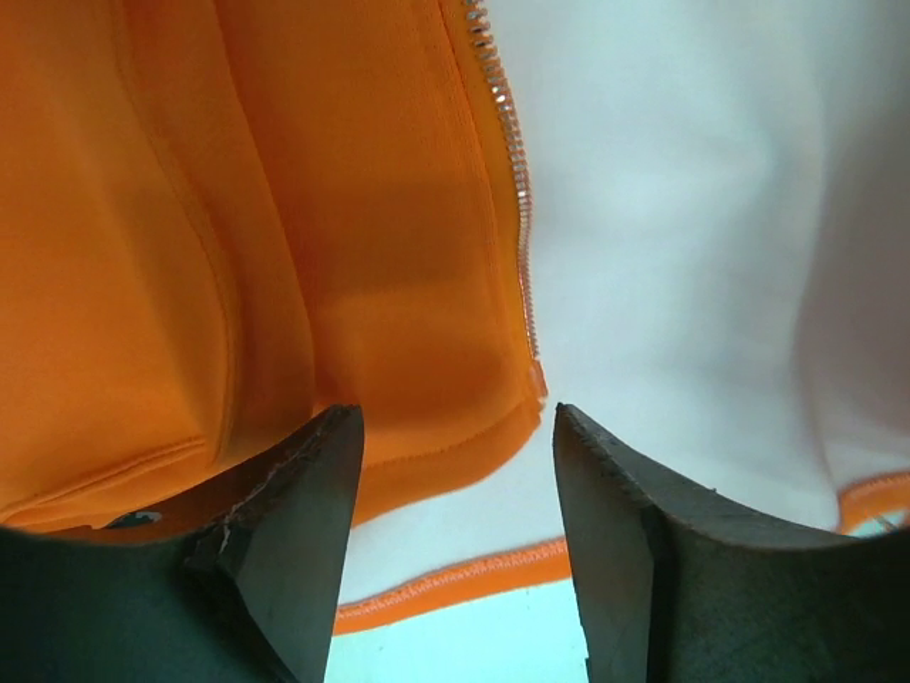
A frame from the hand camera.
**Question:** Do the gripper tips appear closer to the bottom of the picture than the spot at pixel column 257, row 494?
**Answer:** no

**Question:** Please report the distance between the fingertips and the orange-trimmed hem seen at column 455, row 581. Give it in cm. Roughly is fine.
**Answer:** 11 cm

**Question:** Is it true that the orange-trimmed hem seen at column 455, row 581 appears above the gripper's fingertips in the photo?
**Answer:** no

